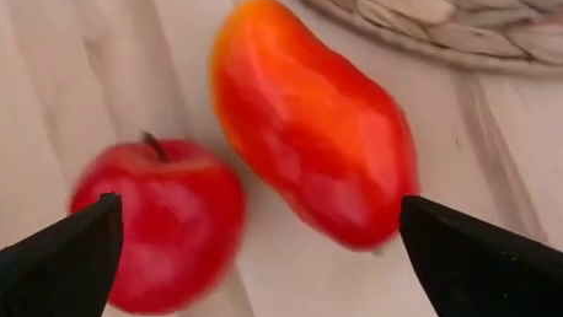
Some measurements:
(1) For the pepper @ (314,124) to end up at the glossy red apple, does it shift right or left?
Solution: Left.
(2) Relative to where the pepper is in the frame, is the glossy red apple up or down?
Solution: Down.
